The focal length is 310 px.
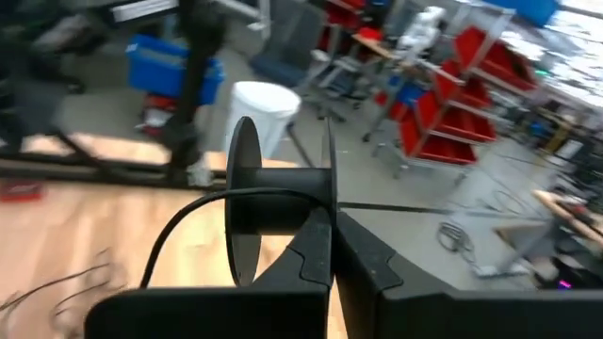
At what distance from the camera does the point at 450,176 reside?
3.91 metres

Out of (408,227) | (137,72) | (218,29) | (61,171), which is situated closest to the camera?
(218,29)

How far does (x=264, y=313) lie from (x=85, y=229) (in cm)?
66.5

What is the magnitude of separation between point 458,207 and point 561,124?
2708 mm

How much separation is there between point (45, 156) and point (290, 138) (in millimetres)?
2436

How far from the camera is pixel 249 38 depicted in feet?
15.50

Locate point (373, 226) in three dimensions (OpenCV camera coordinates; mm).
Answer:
(545, 428, 2355)

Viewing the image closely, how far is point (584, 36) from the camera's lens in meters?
3.76

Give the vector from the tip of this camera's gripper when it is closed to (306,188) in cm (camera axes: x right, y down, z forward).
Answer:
(-0.9, -1.1, 1.6)

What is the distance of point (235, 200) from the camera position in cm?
12.0

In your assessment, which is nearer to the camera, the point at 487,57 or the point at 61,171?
the point at 61,171

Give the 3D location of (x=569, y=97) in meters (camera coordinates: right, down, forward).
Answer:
(3.593, -0.993, 4.066)

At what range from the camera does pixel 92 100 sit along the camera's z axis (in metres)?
2.15

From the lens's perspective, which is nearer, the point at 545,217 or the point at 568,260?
the point at 568,260

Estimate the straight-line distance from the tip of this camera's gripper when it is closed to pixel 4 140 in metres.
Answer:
0.27

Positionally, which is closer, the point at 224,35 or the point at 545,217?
the point at 224,35

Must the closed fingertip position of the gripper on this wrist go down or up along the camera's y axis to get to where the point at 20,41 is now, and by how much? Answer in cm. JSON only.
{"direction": "up", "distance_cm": 12.3}

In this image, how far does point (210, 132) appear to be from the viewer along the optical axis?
2513 mm

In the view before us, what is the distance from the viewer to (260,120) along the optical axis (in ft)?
6.19

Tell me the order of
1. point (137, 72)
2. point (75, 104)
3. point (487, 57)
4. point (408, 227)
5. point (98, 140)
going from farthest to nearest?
point (487, 57), point (408, 227), point (75, 104), point (137, 72), point (98, 140)

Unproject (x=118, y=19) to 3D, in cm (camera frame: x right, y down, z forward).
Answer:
(-24.1, -19.8, 39.3)

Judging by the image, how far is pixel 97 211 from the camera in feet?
1.97

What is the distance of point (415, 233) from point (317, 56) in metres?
1.83

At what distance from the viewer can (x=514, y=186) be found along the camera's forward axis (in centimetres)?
446.3

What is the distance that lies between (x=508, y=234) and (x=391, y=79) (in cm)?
211.5

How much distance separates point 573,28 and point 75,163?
5.25m

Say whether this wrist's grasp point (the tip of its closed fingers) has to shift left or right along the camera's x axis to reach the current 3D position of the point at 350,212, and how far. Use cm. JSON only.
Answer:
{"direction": "right", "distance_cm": 36.4}
